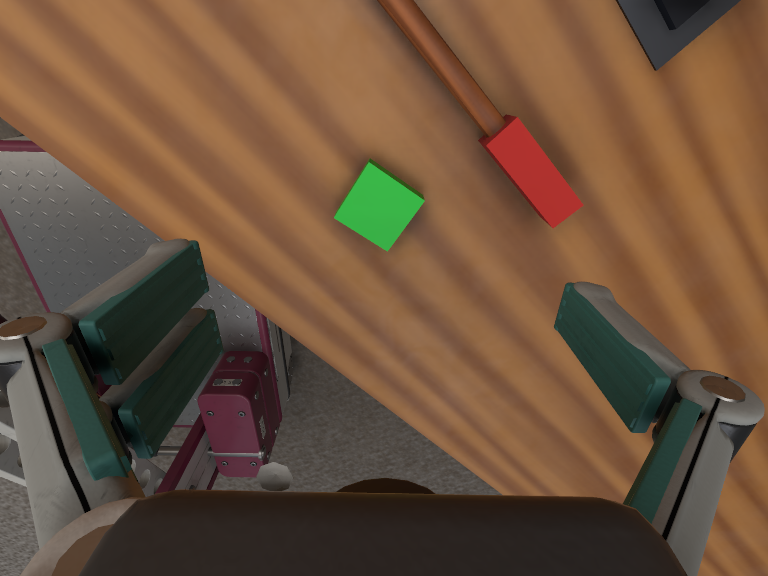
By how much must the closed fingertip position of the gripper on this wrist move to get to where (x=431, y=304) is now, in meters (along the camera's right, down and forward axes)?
(0.038, 0.009, 0.173)

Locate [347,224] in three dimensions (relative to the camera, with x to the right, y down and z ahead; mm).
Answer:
(-25, -43, 259)

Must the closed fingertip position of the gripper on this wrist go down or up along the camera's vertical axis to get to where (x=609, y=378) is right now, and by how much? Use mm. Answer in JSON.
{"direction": "down", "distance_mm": 20}

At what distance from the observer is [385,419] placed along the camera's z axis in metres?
1.43

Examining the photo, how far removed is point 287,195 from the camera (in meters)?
0.26

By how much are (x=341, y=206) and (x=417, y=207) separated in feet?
0.17

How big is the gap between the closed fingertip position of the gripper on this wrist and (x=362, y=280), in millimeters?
165

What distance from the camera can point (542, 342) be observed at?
323 mm

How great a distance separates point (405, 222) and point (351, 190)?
42mm

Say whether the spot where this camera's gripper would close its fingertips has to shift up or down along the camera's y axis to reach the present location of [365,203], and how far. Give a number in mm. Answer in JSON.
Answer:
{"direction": "up", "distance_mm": 61}

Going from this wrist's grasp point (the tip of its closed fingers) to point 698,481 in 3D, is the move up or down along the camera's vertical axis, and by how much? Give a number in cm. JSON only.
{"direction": "down", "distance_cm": 2.9}

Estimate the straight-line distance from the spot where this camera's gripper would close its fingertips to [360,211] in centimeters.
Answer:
13.5

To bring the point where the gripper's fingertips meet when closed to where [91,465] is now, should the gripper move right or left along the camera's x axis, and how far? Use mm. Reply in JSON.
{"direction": "left", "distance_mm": 40}

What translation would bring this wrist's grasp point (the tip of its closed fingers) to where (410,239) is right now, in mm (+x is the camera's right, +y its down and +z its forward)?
(19, -40, 146)

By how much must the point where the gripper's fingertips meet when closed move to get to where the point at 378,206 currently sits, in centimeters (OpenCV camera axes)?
(-0.4, -5.9, 12.0)

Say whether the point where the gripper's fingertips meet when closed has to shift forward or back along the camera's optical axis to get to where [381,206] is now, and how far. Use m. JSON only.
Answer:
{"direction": "forward", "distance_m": 0.120}

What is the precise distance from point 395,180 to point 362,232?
0.137 feet

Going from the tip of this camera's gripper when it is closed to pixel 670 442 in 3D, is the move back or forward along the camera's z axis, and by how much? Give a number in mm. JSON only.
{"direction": "back", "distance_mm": 62}

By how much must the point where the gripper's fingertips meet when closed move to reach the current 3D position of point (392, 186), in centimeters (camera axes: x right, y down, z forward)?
(0.5, -7.1, 11.4)

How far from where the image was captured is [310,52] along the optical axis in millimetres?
223
